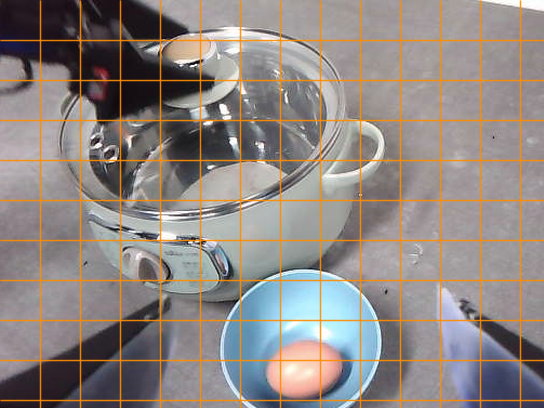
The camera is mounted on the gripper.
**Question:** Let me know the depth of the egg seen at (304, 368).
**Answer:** about 367 mm

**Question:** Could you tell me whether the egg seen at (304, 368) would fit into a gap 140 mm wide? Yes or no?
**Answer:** yes

